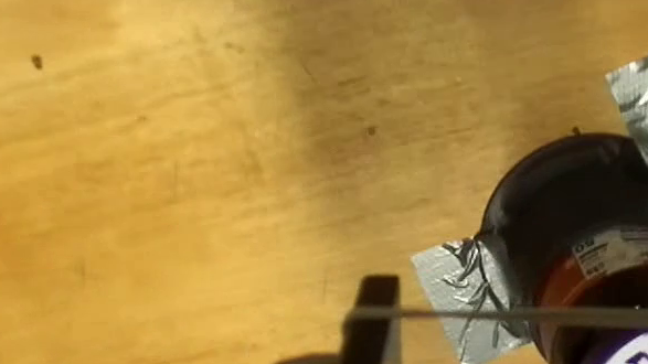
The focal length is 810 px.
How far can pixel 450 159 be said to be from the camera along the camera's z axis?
36.8 cm

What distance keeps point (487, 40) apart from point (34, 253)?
9.09 inches

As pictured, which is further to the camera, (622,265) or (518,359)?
(518,359)

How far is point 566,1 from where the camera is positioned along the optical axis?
1.101ft

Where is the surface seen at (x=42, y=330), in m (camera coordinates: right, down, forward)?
(-0.133, 0.072, 0.420)

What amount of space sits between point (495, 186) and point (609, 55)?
0.260 ft

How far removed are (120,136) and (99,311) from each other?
0.09 meters

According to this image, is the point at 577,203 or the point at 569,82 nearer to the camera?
the point at 577,203

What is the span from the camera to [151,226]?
39.4 centimetres

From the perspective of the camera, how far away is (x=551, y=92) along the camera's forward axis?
0.35 m

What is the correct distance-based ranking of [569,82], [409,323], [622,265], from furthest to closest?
[409,323]
[569,82]
[622,265]

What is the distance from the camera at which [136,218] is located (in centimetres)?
39.4

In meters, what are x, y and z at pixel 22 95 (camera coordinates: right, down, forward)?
(-0.127, -0.037, 0.377)

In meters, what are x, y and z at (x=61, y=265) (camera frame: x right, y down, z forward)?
(-0.120, 0.039, 0.406)

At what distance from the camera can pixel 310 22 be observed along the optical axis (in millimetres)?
352

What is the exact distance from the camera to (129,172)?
0.39 m

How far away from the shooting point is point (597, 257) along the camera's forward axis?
283 millimetres

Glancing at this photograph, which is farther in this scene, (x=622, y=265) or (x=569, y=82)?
(x=569, y=82)

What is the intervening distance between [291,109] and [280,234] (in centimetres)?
6.1

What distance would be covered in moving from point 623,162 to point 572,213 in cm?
4.7

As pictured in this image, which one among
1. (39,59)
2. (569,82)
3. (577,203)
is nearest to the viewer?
(577,203)

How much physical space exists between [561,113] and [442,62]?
2.32 inches

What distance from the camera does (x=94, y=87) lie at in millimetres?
372
